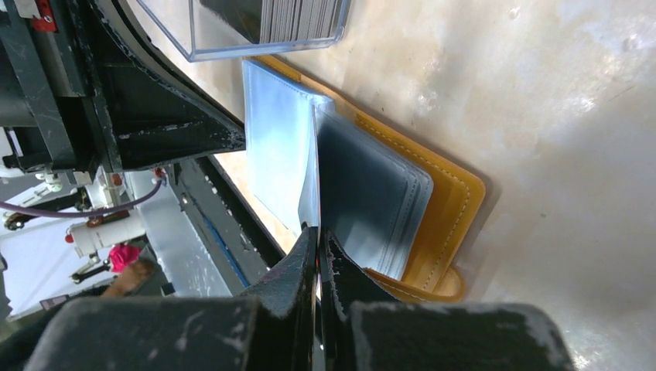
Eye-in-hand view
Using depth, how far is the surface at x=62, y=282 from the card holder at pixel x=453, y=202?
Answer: About 382.5 cm.
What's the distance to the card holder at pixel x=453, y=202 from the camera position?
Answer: About 11.7 cm.
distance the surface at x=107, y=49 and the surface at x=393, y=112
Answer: About 14.2 cm.
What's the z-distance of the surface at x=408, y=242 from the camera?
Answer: About 13.3 cm.
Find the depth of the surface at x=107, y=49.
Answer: About 16.1 cm.
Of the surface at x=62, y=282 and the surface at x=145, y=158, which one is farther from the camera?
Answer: The surface at x=62, y=282.
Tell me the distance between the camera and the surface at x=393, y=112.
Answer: About 13.0 cm.
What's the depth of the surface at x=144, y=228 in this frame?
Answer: About 89.7 cm.
